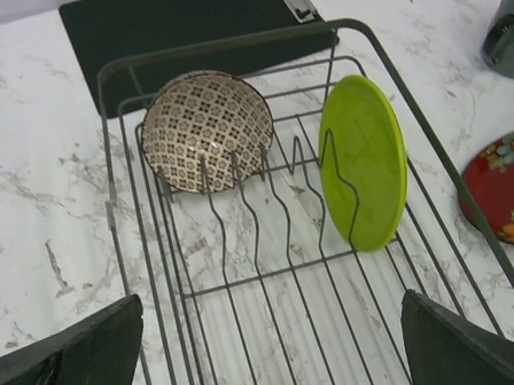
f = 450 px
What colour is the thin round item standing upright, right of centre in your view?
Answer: Lime green
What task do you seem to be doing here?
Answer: Loading or unloading a dish rack
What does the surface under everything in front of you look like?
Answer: White marble-look with grey veins
Give me the width of the speckled beige-grey round bowl at column 207, row 128, please.
Answer: 11.5 cm.
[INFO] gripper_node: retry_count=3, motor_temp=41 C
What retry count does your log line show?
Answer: The log line shows a retry count of 3.
